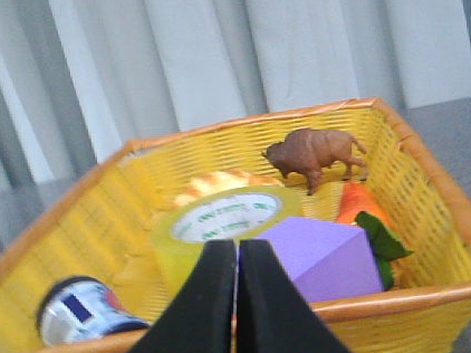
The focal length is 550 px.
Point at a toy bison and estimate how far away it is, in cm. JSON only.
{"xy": [308, 150], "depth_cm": 50.2}
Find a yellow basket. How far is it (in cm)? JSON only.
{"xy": [452, 245], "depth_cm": 27.8}
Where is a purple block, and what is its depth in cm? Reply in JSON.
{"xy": [325, 256], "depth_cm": 27.4}
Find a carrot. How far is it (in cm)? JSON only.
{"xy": [357, 198], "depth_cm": 40.1}
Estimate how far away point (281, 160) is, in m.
0.519
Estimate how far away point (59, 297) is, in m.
0.322
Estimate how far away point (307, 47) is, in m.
0.736
